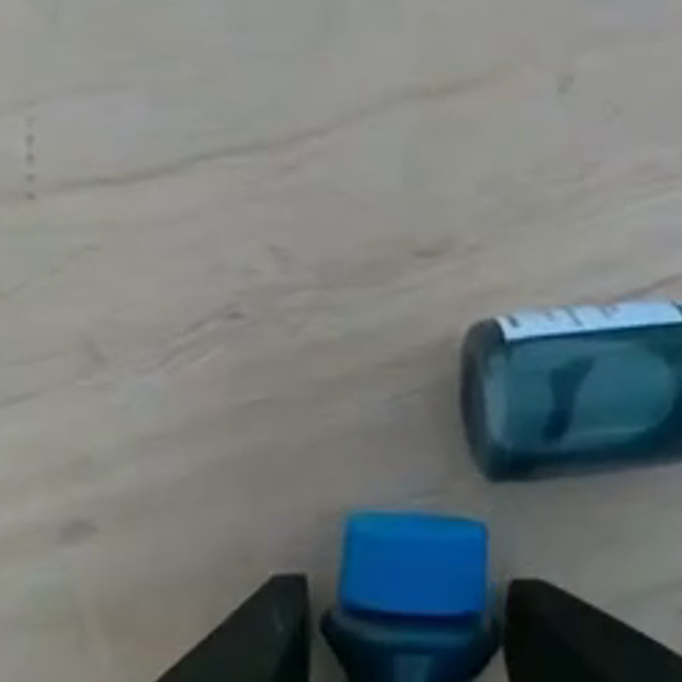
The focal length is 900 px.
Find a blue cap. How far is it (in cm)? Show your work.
Position in the image: (414, 572)
Edges: (342, 565), (486, 565)
Span in the image = 486 − 342 = 144 px
Real span ≈ 1.5 cm
Distance = focal length × real span / span in the image = 900 × 1.5 / 144 = 9.4 cm
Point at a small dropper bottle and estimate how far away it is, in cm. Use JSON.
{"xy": [641, 383], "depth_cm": 9.5}
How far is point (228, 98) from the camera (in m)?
0.106
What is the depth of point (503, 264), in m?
0.109
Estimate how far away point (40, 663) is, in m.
0.113
